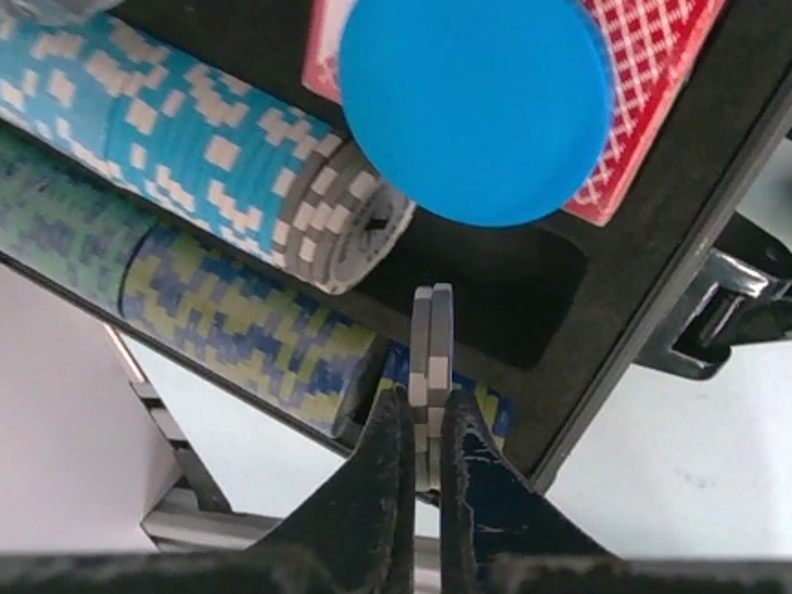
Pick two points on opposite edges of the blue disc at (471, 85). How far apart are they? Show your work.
Physical size ≈ 4.9 cm
Edges: (342, 43), (608, 131)
Apparent size = √((608 - 342)² + (131 - 43)²) = 280 px
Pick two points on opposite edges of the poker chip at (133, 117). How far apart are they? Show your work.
Physical size ≈ 3.3 cm
Edges: (102, 176), (170, 48)
Apparent size = √((170 - 102)² + (176 - 48)²) = 145 px
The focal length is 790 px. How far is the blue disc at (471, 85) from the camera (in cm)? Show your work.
Depth = focal length × physical size / apparent size = 790 × 4.9 / 280 = 13.8 cm
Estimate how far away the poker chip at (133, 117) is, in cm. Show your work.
Depth = focal length × physical size / apparent size = 790 × 3.3 / 145 = 18.0 cm
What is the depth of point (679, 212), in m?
0.148
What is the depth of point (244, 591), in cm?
3.3
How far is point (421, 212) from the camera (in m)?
0.189
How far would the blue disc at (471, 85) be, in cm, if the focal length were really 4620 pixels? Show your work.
Depth = focal length × physical size / apparent size = 4620 × 4.9 / 280 = 80.8 cm
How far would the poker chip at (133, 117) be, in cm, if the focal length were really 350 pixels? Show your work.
Depth = focal length × physical size / apparent size = 350 × 3.3 / 145 = 8.0 cm
